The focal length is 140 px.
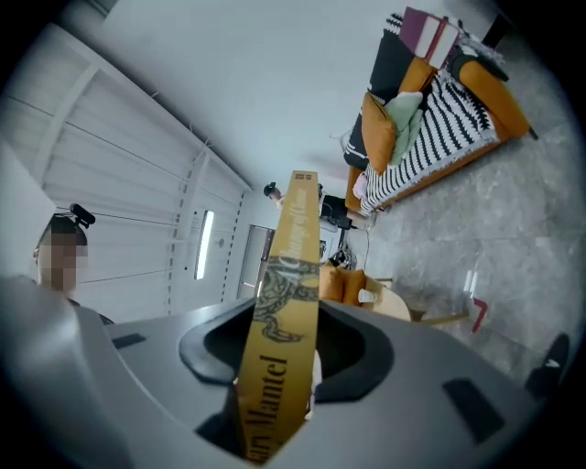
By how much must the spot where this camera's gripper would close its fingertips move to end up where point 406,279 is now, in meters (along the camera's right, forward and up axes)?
(1.046, 0.845, -0.326)

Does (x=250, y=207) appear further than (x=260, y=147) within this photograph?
Yes

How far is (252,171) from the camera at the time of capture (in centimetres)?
283.6

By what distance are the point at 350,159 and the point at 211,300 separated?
429.3 centimetres

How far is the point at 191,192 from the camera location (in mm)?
1904

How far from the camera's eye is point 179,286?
1.982 meters

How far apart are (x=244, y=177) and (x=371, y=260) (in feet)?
10.606

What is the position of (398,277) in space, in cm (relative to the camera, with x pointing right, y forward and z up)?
(105.8, 106.4, -38.5)

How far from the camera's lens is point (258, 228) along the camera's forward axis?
13.687 ft

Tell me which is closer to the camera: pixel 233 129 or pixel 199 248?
pixel 233 129

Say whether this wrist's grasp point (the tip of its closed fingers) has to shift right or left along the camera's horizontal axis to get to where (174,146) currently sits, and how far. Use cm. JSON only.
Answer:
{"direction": "left", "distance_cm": 156.9}

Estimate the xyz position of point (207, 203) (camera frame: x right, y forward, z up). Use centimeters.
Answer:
(-158.9, 253.4, 65.5)

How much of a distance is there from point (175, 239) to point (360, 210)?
2690 mm

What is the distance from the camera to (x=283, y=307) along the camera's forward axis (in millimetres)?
75

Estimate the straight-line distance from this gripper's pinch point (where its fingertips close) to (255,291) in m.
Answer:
4.388

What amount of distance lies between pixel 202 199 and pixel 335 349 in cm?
292.2

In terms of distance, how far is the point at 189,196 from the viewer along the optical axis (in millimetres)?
1904

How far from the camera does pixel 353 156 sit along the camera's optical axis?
145.3cm

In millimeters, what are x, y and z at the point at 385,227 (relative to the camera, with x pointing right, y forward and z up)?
(1234, 1497, 107)

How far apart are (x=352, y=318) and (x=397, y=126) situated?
3.225 ft

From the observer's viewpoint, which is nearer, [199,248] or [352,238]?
[199,248]

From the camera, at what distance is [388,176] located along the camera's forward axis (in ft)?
2.933

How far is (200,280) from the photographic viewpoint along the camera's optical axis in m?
2.765

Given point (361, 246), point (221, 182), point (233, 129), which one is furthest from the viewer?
point (221, 182)

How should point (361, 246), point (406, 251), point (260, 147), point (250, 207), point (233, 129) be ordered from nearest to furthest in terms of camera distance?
point (406, 251) → point (233, 129) → point (260, 147) → point (361, 246) → point (250, 207)

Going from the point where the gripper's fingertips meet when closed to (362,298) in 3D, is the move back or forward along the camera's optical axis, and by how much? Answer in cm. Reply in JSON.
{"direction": "forward", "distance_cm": 58.8}

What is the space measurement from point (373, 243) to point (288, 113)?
1952 mm
